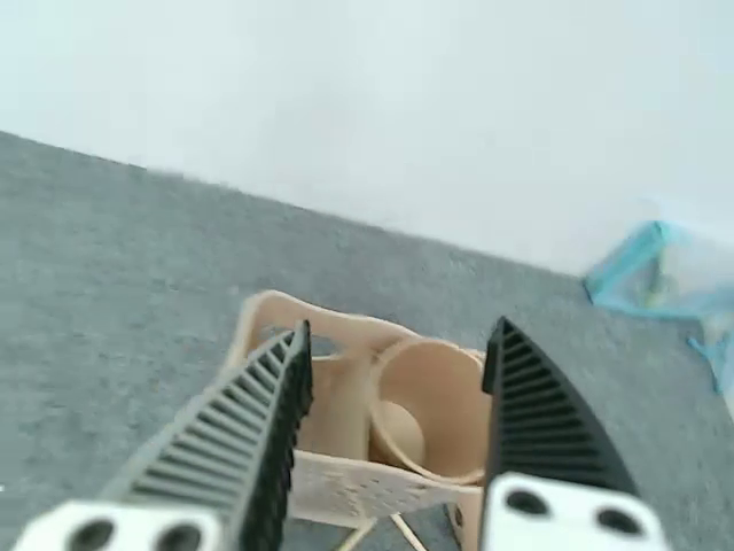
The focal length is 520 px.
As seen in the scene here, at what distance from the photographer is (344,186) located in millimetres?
486

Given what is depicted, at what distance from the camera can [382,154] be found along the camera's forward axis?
460mm

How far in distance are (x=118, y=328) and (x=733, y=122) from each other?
525mm

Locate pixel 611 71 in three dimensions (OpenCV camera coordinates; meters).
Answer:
(0.200, -0.157, 0.409)

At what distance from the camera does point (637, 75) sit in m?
0.413

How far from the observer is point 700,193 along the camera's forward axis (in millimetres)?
513

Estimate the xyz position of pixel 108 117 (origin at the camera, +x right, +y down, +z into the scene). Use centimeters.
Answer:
(-20.1, -12.5, 42.3)

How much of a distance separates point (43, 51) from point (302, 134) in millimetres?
200

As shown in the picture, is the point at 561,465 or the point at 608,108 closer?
the point at 561,465

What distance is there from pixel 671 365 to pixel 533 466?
62.5 centimetres

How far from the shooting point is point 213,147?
44.8cm

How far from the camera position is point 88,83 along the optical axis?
0.404 m

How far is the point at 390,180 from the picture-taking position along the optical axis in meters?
0.481

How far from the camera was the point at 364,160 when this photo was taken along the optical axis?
46.4cm

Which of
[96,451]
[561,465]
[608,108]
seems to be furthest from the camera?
[608,108]

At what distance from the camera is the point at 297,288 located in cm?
43.6

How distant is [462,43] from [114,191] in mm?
287

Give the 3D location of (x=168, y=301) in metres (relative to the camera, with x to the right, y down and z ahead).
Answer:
(-0.137, 0.021, 0.379)

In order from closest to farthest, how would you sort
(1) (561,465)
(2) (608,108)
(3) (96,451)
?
(1) (561,465)
(3) (96,451)
(2) (608,108)

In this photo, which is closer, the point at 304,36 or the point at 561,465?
the point at 561,465

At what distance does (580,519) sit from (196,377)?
0.328m

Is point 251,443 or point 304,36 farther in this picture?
point 304,36

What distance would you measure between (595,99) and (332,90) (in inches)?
8.51
